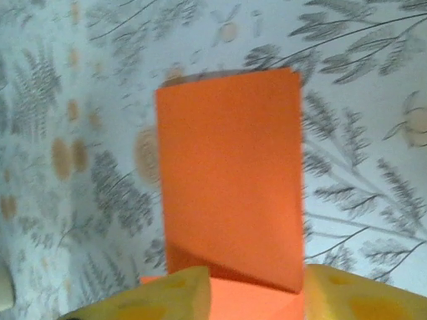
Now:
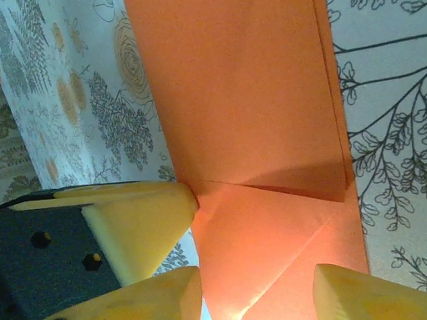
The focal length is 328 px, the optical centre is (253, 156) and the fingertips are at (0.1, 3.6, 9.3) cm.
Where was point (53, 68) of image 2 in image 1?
[53, 128]
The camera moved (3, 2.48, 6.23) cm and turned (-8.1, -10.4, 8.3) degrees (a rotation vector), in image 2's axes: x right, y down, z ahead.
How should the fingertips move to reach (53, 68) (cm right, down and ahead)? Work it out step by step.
Same point in image 1: (53, 128)
Lens distortion: small
Corrected for the turn = (53, 128) rotated by (8.1, 10.4, -8.3) degrees = (120, 108)
Disparity in x = 120 - 53 = 67 px
Pixels from centre = 120 - 253 = -133 px
Depth = (focal length * move right - pixels from centre * move ahead) / disparity = (328 * 3 - (-133) * 6.23) / 67 = (984 - (-828.59)) / 67 = 1812.59 / 67 = 27.1 cm
Right of the camera ≈ -16.9 cm
Down from the camera ≈ -7.3 cm
From the fingertips = (right, down, depth) - fingertips = (-16.9, -7.3, 27.1) - (0.1, 3.6, 9.3) = (-17.0, -10.9, 17.8) cm
Between the fingers? no
